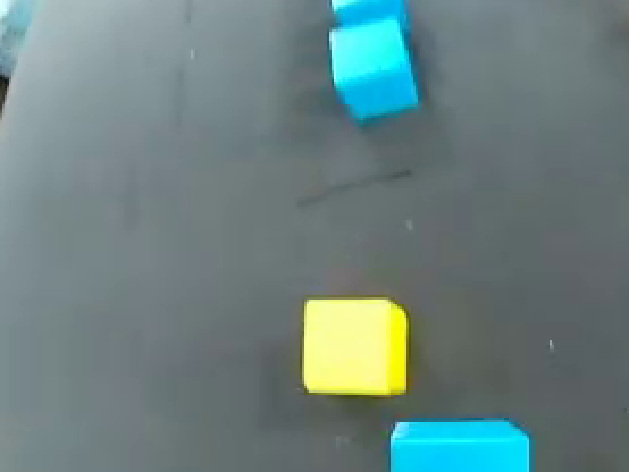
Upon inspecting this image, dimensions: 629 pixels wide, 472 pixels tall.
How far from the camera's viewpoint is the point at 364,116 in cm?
21.1

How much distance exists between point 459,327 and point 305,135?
0.372 feet

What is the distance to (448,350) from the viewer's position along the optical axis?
0.174 meters

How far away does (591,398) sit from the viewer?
148 mm

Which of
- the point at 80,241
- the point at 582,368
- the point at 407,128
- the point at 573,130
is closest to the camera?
the point at 582,368

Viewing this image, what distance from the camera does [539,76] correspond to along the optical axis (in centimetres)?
19.1

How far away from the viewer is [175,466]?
0.677 ft

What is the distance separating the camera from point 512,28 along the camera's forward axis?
0.663 ft

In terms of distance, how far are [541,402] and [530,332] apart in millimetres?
28

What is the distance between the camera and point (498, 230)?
0.587ft

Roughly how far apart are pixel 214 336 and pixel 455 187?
12.4cm

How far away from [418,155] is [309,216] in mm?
54

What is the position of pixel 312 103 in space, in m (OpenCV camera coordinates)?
(-0.004, -0.064, 0.228)

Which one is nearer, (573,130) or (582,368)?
(582,368)

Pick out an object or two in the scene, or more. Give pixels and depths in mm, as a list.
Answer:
- yellow cube (357,346): 158 mm

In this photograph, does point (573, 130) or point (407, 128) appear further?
point (407, 128)

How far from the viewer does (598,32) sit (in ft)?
0.611

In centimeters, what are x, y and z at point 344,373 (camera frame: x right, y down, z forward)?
(0.9, 4.6, 15.7)
